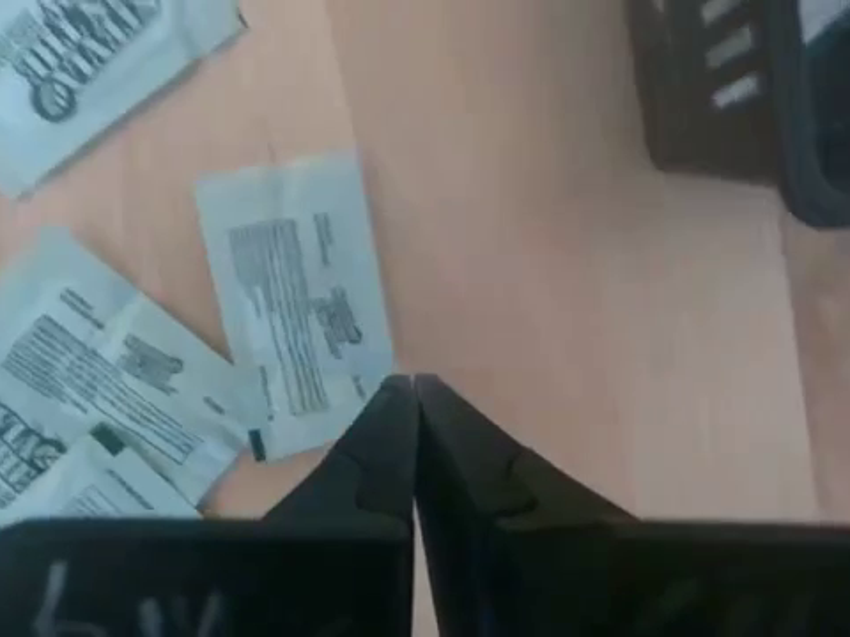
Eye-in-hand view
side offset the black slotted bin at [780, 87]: Right by 49 mm.
